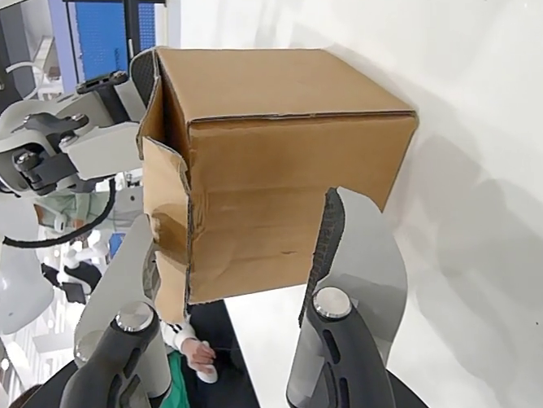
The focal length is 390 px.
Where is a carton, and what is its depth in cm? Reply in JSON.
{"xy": [273, 178], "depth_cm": 13.0}
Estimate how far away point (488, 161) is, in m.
0.11
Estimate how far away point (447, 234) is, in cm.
12.6
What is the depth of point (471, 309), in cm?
12.0
